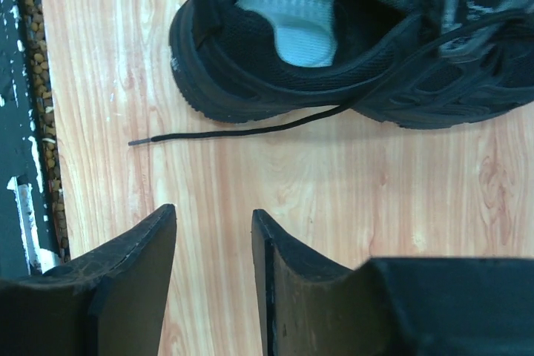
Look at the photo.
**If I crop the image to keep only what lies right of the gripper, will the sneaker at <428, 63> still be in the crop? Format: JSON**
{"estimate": "yes"}

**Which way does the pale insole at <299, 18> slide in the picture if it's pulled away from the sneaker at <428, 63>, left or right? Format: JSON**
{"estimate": "left"}

